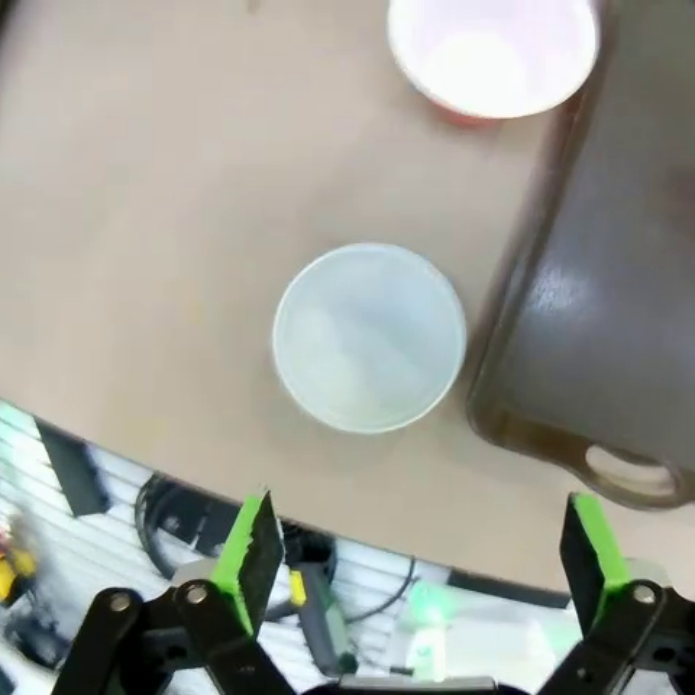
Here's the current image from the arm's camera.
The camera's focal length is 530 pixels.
Prompt: Find the distance between the white bowl seen at x=369, y=336 and the camera. Answer in centimetres.
Response: approximately 34.8 cm

Prompt: What would you say the width of the white bowl seen at x=369, y=336 is in centimetres?
Response: approximately 11.4 cm

Prompt: I want to know how far the tray is from the camera. Answer in centimetres.
Response: approximately 35.2 cm

Prompt: The white bowl seen at x=369, y=336 is how far from the tray seen at x=659, y=348 in centimetres?
Response: approximately 20.7 cm

